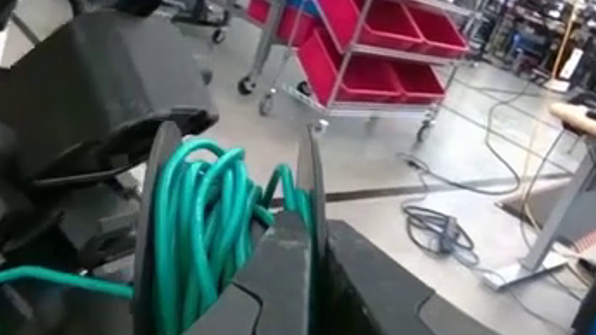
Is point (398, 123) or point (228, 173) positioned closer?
point (228, 173)

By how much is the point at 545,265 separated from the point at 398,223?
729mm

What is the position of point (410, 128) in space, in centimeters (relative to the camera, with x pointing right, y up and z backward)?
(81.8, 28.9, -416.9)

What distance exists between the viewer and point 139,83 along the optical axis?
15.0cm

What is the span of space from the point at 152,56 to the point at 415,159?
348.9 cm

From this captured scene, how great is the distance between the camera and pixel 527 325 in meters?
2.192

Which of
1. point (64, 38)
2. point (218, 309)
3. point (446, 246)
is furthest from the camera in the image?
point (446, 246)

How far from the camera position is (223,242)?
11.4cm

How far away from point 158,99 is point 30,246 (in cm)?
5.6

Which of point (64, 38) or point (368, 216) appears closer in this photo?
point (64, 38)

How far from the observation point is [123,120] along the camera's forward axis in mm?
146

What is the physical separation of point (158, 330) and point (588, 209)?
296.6 centimetres

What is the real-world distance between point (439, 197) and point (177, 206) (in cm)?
309.8

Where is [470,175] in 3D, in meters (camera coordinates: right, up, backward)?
(1.089, -0.046, -3.629)

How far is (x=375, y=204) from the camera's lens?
2.725 meters

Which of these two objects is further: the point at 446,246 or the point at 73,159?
the point at 446,246

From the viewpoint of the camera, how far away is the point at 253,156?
2.739 m

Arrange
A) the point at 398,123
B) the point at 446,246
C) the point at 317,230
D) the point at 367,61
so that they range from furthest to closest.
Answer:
the point at 398,123 → the point at 367,61 → the point at 446,246 → the point at 317,230

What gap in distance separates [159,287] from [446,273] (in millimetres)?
2369

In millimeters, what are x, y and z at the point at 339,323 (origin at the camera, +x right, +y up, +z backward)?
(6, -23, -84)

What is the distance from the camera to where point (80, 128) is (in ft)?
0.489

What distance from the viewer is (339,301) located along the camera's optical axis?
84mm

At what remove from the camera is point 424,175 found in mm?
3347
